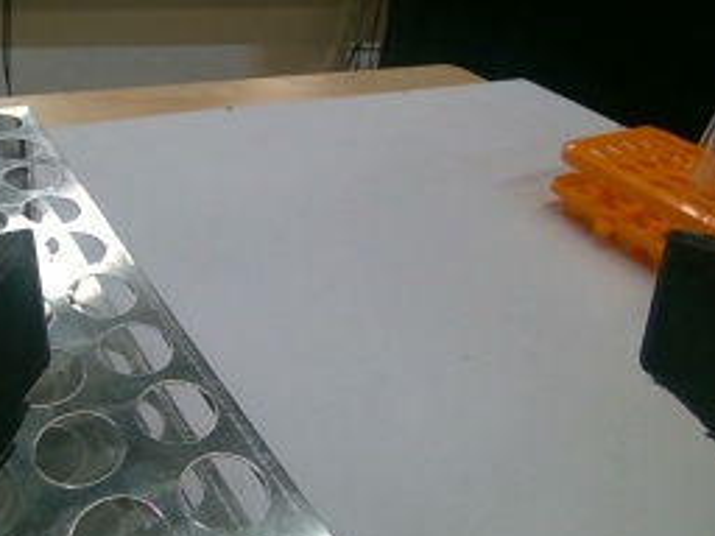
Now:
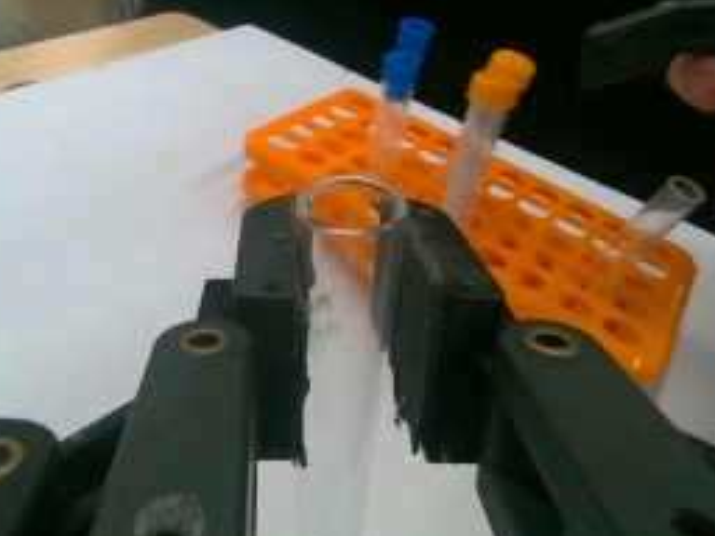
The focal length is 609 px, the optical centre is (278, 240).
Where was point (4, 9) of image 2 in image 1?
[240, 69]
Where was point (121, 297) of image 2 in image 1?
[460, 250]
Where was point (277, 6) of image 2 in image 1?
hidden
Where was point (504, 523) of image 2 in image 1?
on the gripper
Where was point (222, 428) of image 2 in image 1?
on the gripper
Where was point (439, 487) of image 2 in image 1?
out of view
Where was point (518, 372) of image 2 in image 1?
on the gripper
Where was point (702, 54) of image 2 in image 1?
out of view
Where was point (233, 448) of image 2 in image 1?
on the gripper
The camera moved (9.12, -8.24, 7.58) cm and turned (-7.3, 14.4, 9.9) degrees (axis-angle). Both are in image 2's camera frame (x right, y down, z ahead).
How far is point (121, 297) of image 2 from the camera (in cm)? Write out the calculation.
Same point in image 1: (460, 250)
Lens distortion: small
Without the rotation = (460, 250) rotated by (7.3, -14.4, -9.9) degrees = (296, 156)
Shift in x = 296 - 121 = 175 px
Pixels from centre = 296 - 278 = 18 px
Depth = (focal length * move right - pixels from centre * move ahead) / shift = (609 * 9.12 - 18 * 7.58) / 175 = (5554.08 - 136.44) / 175 = 5417.64 / 175 = 31.0 cm
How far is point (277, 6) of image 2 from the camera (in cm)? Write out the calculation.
Same point in image 1: hidden, so can't triangulate
Estimated depth ≈ 139.7 cm
